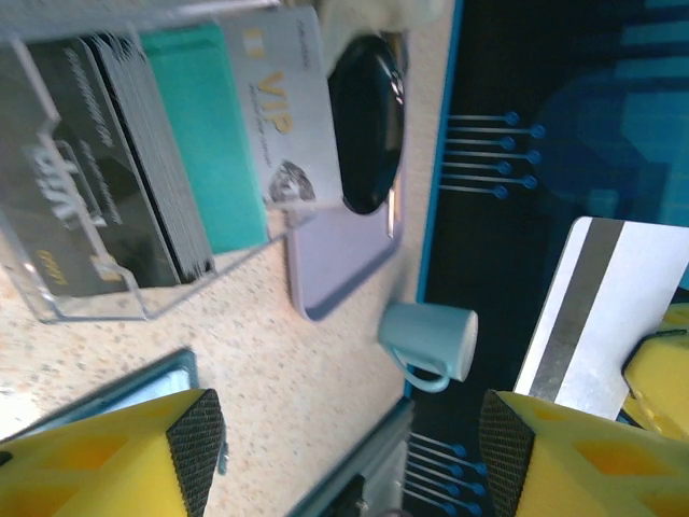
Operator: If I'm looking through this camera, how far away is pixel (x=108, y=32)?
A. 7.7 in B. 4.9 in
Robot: B.
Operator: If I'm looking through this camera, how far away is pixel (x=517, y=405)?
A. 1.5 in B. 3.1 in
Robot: B.
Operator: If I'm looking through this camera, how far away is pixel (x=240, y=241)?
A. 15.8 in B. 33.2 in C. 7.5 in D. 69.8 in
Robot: C.
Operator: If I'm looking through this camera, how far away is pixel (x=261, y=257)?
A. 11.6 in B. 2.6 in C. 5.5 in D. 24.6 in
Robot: A.
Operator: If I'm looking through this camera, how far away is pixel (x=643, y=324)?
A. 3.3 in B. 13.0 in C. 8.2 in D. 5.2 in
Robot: D.
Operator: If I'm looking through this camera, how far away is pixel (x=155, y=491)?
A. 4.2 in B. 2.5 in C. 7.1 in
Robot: B.
